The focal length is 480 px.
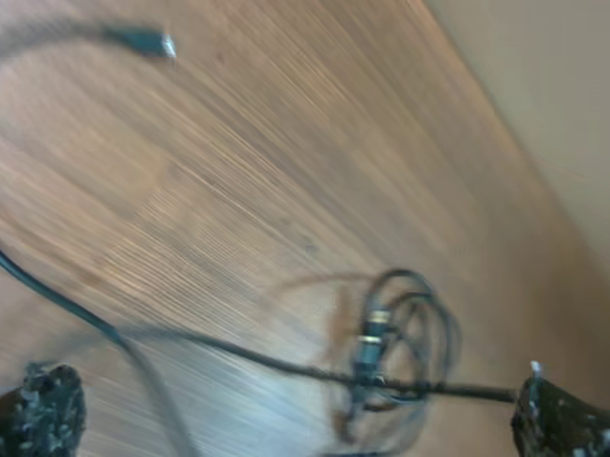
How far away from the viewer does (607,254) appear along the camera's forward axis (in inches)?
27.03

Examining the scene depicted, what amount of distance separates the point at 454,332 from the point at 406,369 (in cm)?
8.1

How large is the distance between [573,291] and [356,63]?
49.1cm

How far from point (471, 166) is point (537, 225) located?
0.523ft

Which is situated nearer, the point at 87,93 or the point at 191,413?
the point at 87,93

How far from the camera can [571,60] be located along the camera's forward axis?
17.37 inches

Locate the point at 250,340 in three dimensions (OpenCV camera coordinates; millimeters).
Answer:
(-43, 89, 381)

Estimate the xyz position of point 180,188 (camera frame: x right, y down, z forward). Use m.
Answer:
(-0.088, -0.028, 0.338)

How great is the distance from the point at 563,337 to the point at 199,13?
63.8 cm

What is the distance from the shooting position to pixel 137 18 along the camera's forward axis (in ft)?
1.025

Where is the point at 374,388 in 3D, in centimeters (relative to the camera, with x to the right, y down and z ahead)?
(6.7, 15.6, 46.5)

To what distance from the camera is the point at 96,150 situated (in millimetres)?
304

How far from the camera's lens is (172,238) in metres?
0.338

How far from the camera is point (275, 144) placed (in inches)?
14.95

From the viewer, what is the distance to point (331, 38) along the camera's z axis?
403mm

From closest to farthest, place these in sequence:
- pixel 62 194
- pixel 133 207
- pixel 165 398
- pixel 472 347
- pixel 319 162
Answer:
pixel 62 194 < pixel 133 207 < pixel 165 398 < pixel 319 162 < pixel 472 347

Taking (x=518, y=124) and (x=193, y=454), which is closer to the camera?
(x=193, y=454)

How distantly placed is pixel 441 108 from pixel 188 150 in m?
0.276

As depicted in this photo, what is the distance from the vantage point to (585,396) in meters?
0.730

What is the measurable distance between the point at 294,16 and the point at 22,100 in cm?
21.0

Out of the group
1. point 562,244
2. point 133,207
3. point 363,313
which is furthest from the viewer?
point 562,244

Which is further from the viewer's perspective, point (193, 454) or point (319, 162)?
point (319, 162)

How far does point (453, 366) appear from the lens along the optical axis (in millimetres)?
534
